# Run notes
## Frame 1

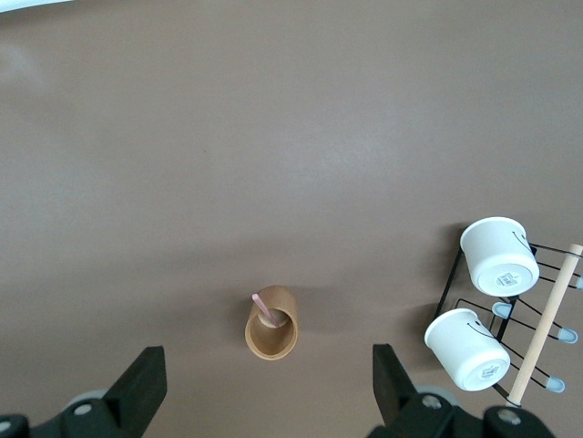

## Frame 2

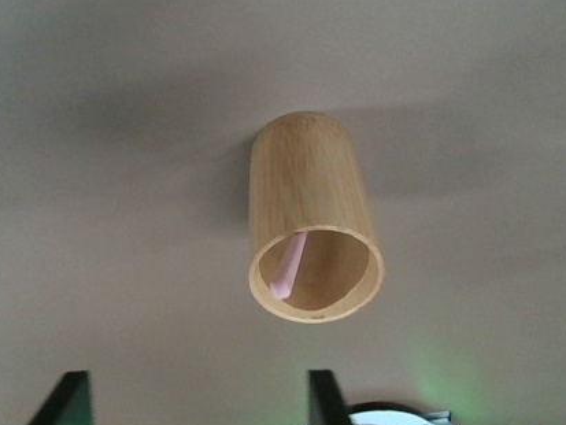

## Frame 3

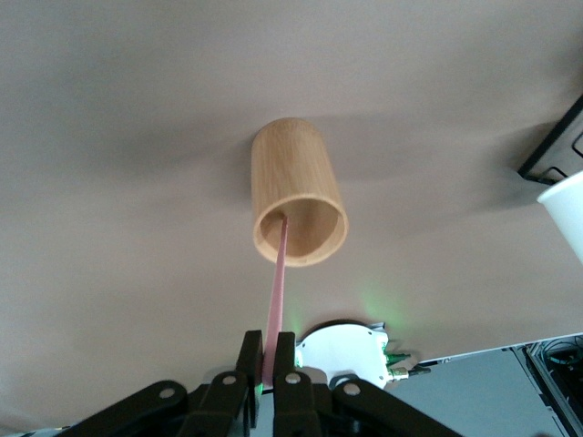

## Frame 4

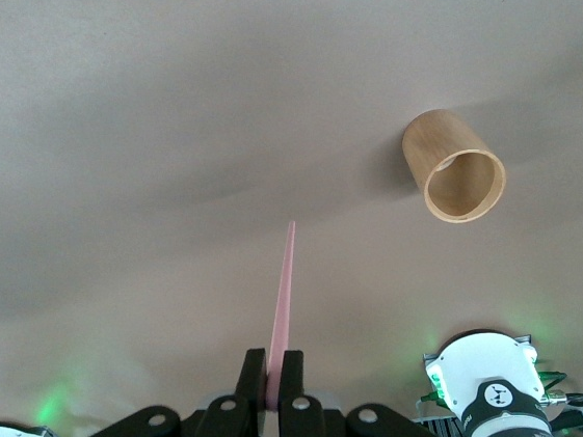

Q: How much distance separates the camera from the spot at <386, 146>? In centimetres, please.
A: 50.9 centimeters
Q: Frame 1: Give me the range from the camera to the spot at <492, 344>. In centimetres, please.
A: 50.2 centimeters
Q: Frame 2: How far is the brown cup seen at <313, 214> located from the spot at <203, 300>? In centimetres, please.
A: 25.4 centimeters
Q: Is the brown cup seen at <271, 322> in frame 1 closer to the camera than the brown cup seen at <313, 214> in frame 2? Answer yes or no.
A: no
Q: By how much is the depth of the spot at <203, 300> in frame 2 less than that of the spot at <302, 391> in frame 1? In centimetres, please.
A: 14.6 centimeters
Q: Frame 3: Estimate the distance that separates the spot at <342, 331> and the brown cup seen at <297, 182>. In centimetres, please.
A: 41.8 centimeters
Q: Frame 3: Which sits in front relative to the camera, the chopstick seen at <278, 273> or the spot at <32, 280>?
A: the chopstick seen at <278, 273>
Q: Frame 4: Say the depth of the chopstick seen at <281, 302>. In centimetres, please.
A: 20.4 centimeters
